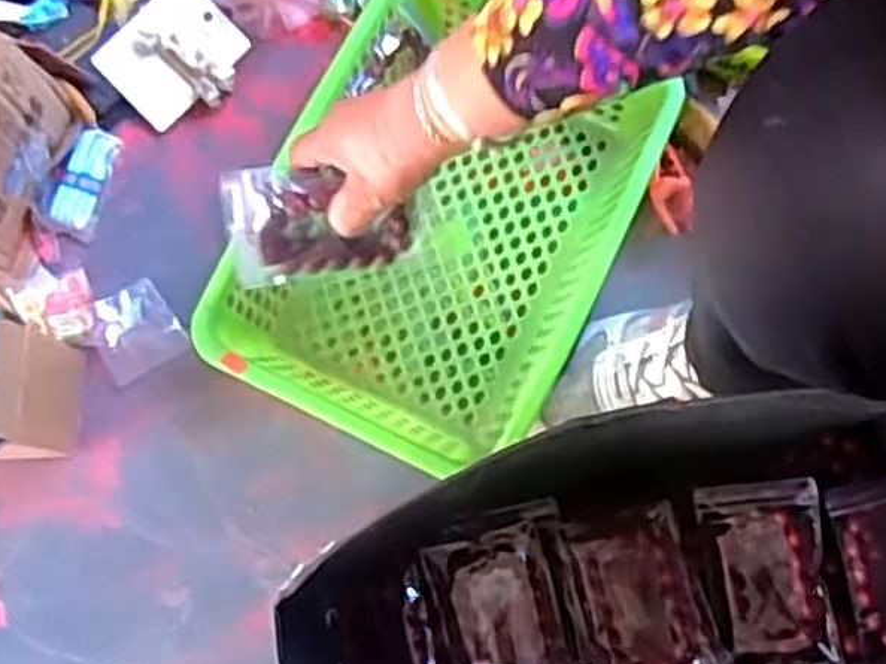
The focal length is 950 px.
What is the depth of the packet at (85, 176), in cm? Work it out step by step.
Edge pixels: (97, 126), (62, 234)
Physical span ≈ 8.7 cm
Span in pixels = √((97 - 62)² + (234 - 126)²) = 114 px
Depth = focal length · physical span / span in pixels = 950 · 8.7 / 114 = 72.5 cm
